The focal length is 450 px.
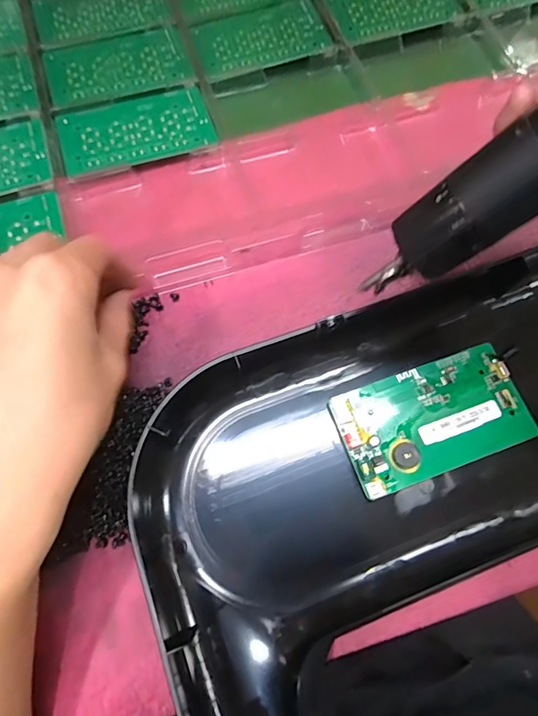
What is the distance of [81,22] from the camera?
0.361 metres

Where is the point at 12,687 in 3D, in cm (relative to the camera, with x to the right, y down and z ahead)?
(-10.5, 13.5, 18.4)

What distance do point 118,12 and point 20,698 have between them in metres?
0.464

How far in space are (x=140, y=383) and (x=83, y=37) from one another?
11.46 inches

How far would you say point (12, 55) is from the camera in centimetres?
34.3

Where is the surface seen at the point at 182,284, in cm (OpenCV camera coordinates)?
(-5.6, -4.8, 29.1)

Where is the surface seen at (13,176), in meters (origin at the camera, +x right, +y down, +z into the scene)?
(-0.172, -0.122, 0.302)

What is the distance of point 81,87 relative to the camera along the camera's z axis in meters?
0.336

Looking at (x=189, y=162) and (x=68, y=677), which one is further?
(x=189, y=162)

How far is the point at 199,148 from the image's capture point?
0.319 m

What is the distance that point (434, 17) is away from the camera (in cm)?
37.0

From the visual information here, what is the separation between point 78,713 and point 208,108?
1.247 feet

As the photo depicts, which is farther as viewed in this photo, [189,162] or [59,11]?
[59,11]

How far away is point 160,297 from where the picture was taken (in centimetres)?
28.8

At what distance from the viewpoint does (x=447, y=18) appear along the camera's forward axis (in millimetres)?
373

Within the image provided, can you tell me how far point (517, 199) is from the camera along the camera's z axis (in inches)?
6.58

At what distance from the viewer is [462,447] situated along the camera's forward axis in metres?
0.253

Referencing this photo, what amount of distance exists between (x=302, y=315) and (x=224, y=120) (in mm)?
163

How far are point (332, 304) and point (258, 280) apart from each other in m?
0.050

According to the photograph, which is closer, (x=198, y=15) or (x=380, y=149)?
(x=380, y=149)

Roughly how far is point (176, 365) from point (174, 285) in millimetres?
53

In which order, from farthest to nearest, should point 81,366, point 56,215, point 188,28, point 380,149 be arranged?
point 188,28, point 380,149, point 56,215, point 81,366

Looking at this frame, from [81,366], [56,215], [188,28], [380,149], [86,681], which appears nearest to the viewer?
[81,366]
